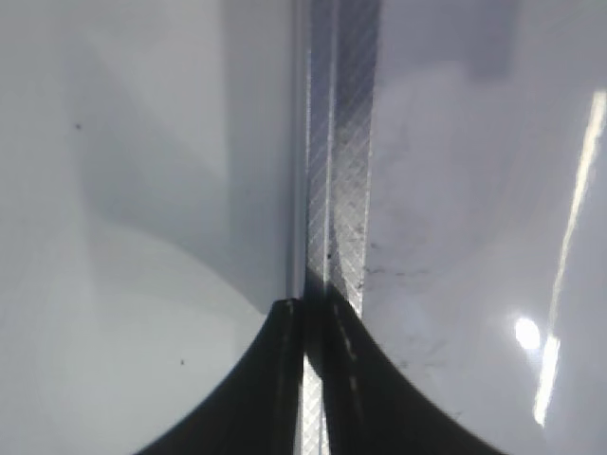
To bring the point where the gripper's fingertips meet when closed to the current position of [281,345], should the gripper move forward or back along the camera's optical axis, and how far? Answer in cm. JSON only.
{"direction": "back", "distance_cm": 2.7}

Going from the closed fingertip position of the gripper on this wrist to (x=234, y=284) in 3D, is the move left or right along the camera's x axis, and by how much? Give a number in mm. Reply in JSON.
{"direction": "left", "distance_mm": 22}

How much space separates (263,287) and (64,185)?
0.183ft

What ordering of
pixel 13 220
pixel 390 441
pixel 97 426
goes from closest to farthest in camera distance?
1. pixel 390 441
2. pixel 13 220
3. pixel 97 426

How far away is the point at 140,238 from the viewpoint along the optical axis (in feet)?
0.386

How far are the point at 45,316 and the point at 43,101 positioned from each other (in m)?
0.054

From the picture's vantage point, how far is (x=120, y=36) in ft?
0.335

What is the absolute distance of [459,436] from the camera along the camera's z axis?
0.213ft

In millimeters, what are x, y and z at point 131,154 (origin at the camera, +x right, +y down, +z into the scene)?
(-41, -14, 111)

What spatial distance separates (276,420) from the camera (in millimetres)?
71

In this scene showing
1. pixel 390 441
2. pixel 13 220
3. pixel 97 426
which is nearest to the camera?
pixel 390 441

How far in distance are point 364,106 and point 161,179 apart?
0.053 metres

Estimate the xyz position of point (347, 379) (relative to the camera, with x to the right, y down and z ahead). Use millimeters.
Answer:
(8, 29, 81)

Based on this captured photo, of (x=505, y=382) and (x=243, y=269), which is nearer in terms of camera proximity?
(x=243, y=269)

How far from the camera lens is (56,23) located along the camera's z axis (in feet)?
0.324

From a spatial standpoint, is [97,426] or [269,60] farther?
[97,426]

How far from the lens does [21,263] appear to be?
0.373 ft

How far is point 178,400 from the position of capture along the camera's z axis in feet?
0.444

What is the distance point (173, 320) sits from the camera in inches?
4.99

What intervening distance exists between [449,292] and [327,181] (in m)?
0.051

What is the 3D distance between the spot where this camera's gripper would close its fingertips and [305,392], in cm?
1.9

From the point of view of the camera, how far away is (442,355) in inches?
5.64

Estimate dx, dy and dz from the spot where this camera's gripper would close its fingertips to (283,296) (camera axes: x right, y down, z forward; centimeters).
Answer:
(-0.8, -1.1, 1.1)

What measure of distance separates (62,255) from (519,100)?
0.404 feet

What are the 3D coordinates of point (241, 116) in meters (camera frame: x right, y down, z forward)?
(-0.015, -0.023, 0.113)

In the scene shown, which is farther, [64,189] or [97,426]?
[97,426]

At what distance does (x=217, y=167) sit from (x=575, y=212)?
0.105m
